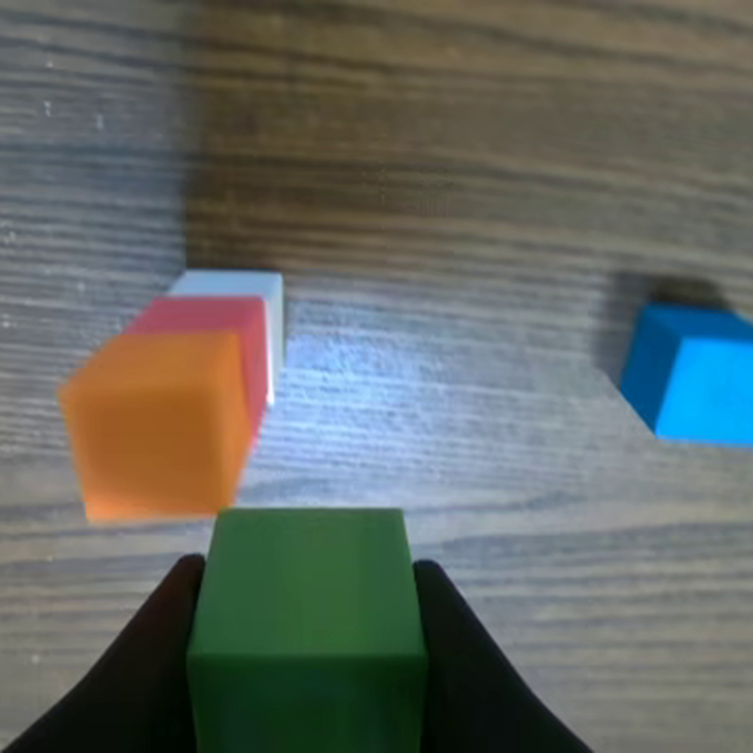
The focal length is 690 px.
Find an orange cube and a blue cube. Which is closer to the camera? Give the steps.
Orange cube: pixel (155, 421), depth ≈ 11.4 cm
Blue cube: pixel (703, 373), depth ≈ 15.9 cm
Compare the depths: 11.4 < 15.9
Closer to the camera: orange cube
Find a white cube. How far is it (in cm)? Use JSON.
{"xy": [237, 291], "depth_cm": 16.2}
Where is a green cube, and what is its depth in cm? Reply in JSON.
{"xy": [304, 595], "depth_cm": 8.4}
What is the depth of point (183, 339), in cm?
13.0
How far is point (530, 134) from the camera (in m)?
0.17
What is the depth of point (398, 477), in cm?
20.4
